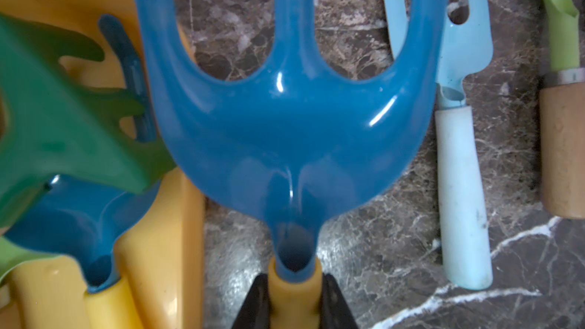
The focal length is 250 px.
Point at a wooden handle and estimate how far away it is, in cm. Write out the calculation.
Position in the image: (566, 101)
Opposite edges: (566, 84), (568, 218)
Size in the image = sqrt((568 - 566)^2 + (218 - 84)^2) = 134 px
True size ≈ 7.7 cm
Distance from the camera = focal length * true size / size in the image = 250 * 7.7 / 134 = 14.4 cm
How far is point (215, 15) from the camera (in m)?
0.13
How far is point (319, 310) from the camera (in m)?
0.08
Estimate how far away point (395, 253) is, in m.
0.16
